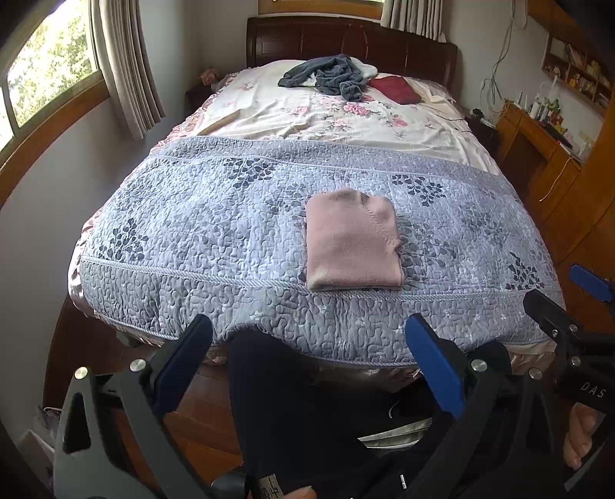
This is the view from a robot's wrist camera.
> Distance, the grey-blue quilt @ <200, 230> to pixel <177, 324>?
24.2cm
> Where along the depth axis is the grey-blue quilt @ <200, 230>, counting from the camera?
55.8cm
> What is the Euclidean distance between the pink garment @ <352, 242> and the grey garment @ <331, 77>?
126.8cm
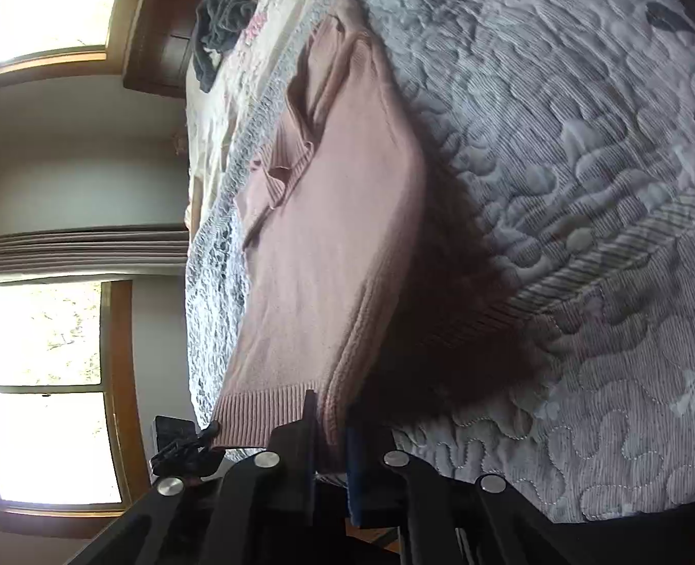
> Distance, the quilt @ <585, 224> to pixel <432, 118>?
13.3cm
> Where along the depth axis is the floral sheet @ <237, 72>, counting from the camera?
82.1cm
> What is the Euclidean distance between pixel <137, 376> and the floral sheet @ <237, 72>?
150.6cm
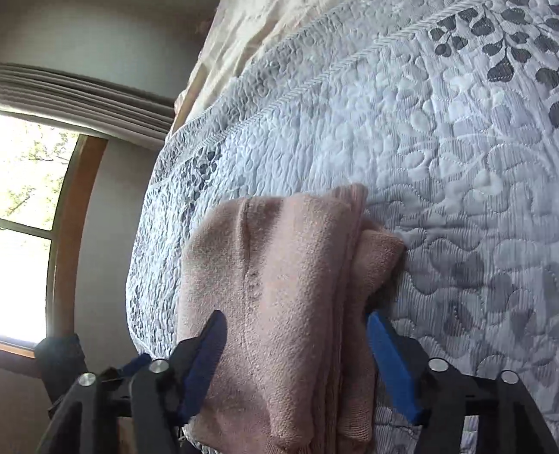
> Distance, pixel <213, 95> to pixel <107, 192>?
94.1cm
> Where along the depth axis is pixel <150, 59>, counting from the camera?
128.0cm
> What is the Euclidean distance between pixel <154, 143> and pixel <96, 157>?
35.9cm
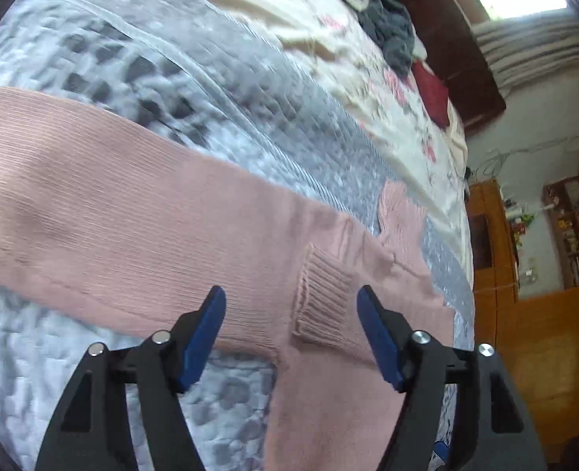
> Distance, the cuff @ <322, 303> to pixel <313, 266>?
3.6cm
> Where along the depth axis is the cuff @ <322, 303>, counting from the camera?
22.6cm
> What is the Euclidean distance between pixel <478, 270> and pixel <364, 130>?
186.7cm
